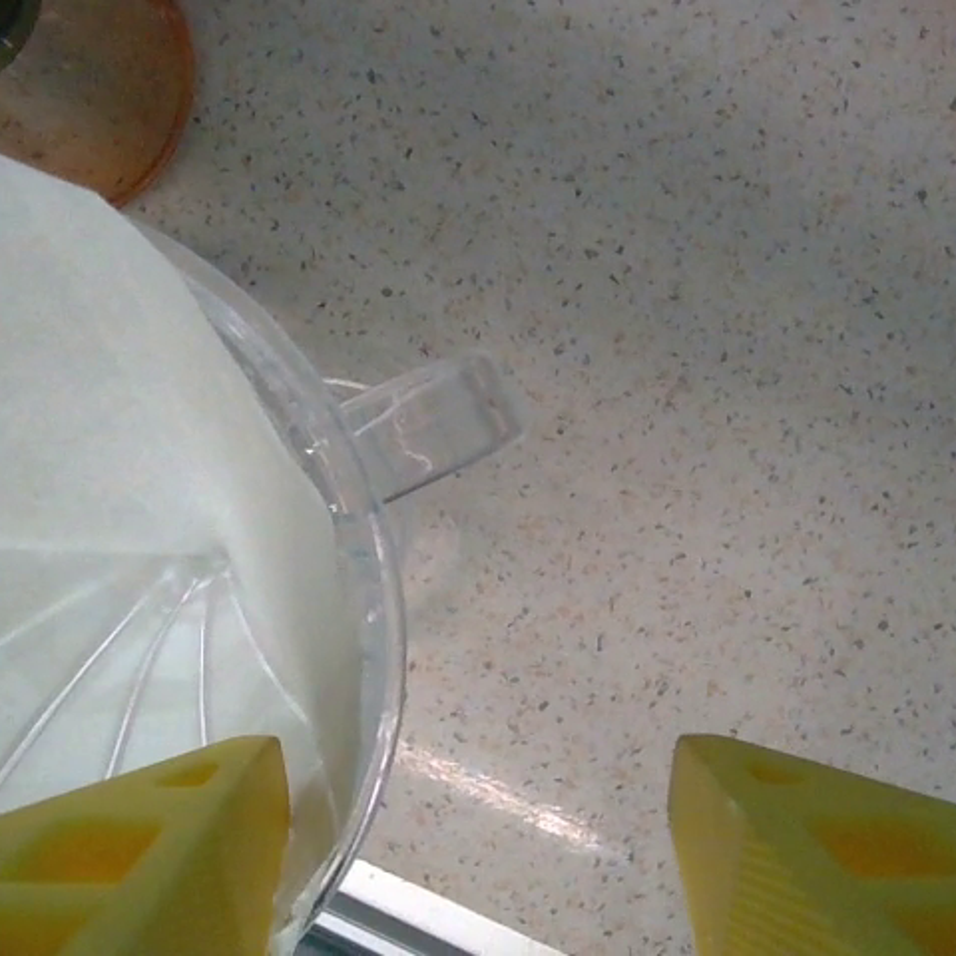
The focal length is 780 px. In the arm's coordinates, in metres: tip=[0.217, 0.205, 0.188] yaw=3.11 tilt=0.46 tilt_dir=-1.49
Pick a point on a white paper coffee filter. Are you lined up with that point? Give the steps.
White paper coffee filter: at (8, 377)
Spot straight below the gripper: (504, 586)
Offset right in the image: about -0.062 m
Offset up in the image: about 0.049 m
Image right, in the arm's axes = (cos(yaw), sin(yaw)) = (cos(3.11), sin(3.11)) = (-1.000, 0.032)
Image up, in the arm's axes = (-sin(yaw), cos(yaw)) = (-0.032, -1.000)
Move = offset right * image right + offset up * image up = -0.062 * (-1.000, 0.032) + 0.049 * (-0.032, -1.000) = (0.060, -0.051) m
New position = tip + move = (0.217, 0.205) + (0.060, -0.051) = (0.277, 0.154) m
Distance to move = sqrt(0.060^2 + (-0.051)^2) = 0.079 m
Lined up (within 0.02 m)? 0.079 >= 0.02, so no
